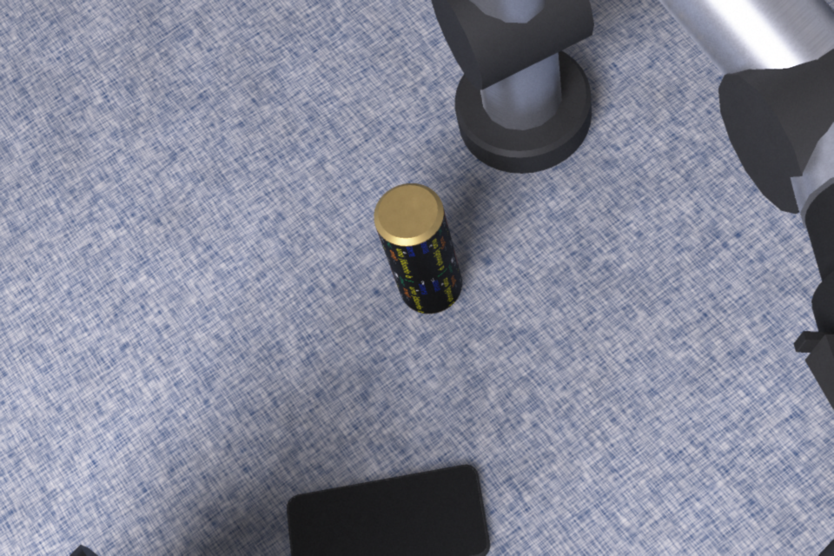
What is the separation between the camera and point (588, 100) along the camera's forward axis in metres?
1.127

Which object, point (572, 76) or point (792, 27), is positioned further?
point (572, 76)

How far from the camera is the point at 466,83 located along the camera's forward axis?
1148mm

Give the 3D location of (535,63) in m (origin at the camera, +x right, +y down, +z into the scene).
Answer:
(0.093, -0.168, 1.039)

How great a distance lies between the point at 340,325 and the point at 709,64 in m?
0.396

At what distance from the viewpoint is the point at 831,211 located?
2.289ft

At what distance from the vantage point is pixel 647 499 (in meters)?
1.007

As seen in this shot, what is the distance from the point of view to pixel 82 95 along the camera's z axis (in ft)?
4.087

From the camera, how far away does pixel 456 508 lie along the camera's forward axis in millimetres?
1016

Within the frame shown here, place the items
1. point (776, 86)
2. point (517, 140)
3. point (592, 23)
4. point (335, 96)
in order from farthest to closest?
point (335, 96), point (517, 140), point (592, 23), point (776, 86)

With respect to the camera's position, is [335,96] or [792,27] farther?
[335,96]

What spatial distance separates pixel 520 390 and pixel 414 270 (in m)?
0.133

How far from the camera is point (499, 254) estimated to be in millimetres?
1113

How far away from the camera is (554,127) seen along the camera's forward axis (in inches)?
43.99

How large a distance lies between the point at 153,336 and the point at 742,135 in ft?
1.828

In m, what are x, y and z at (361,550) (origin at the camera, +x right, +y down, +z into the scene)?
(-0.042, 0.208, 1.013)

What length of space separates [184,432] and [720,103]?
20.74 inches
